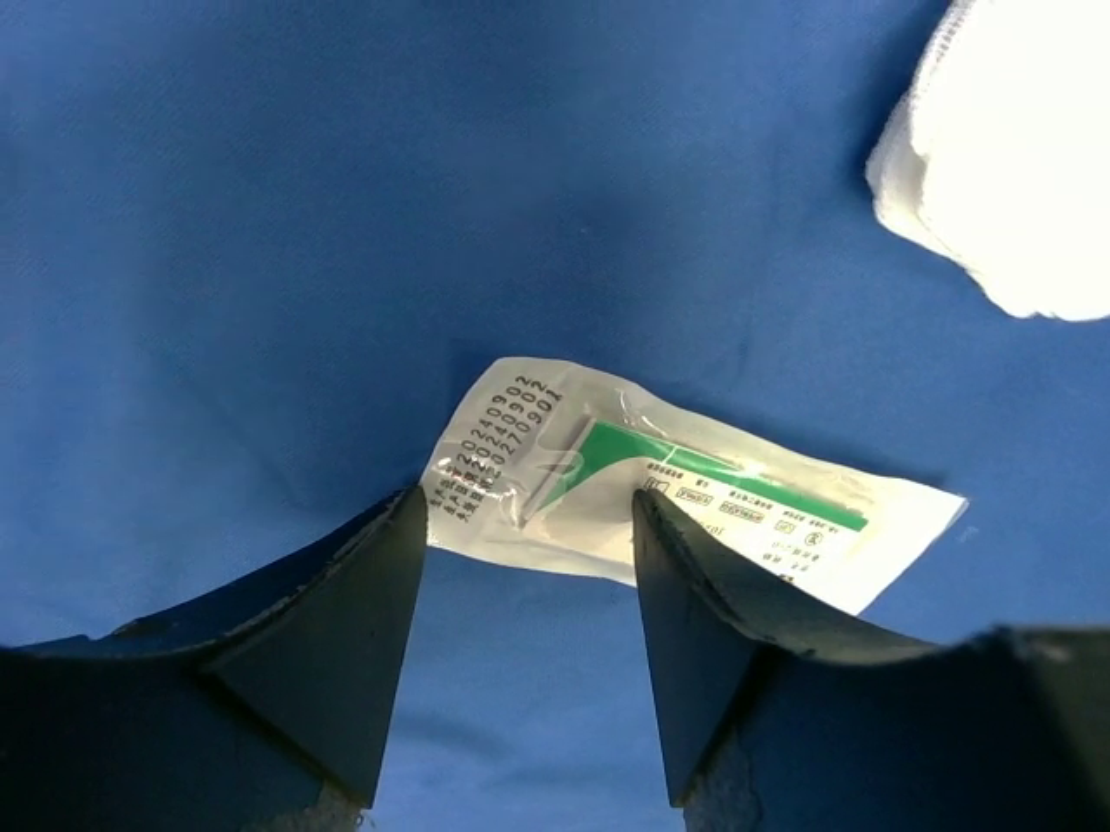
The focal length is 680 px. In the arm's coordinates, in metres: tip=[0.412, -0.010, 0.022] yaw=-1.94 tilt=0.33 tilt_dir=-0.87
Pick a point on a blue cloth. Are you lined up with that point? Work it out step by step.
Blue cloth: at (287, 215)
Going straight down, the gripper lands at: (528, 502)
Error right in the picture ~ -0.038 m
Error up in the picture ~ 0.065 m
Picture right, in the arm's axes = (cos(yaw), sin(yaw)) = (cos(-1.94), sin(-1.94)) = (-0.361, -0.933)
Picture up, in the arm's axes = (-sin(yaw), cos(yaw)) = (0.933, -0.361)
Move = error right * picture right + error up * picture up = -0.038 * (-0.361, -0.933) + 0.065 * (0.933, -0.361) = (0.074, 0.012) m
Goal = tip + move = (0.412, -0.010) + (0.074, 0.012) = (0.486, 0.002) m
Length of the move = sqrt(0.074**2 + 0.012**2) = 0.075 m
Lined up (within 0.02 m)? 0.075 >= 0.02, so no
